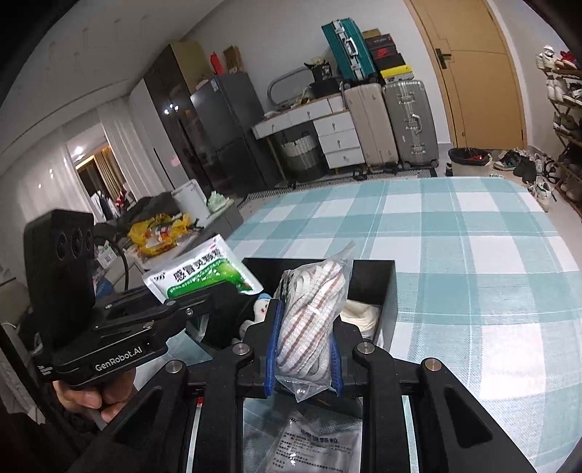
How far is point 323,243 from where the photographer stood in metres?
0.372

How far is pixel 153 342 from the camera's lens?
96 mm

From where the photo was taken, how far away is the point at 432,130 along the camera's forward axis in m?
1.312

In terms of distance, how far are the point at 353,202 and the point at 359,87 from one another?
1493mm

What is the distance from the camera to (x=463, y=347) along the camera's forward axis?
0.502 feet

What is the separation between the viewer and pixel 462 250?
0.243 metres

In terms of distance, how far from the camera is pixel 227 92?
1.731 metres

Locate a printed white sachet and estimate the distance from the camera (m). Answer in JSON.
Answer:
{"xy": [313, 444], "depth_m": 0.126}

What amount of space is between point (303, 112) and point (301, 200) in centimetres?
153.4

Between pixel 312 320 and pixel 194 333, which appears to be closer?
pixel 312 320

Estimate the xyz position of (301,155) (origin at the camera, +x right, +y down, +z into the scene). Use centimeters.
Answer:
(-0.2, -89.7, 194.4)

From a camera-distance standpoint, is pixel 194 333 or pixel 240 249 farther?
pixel 240 249

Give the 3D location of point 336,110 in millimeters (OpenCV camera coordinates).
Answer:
(285, -1178, 1570)

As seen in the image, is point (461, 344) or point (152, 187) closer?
point (461, 344)

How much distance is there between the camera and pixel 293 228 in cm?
45.4

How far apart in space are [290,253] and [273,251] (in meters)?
0.042

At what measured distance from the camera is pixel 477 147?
1.520m

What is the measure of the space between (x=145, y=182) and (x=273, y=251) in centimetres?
355.8

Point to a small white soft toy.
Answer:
(260,307)
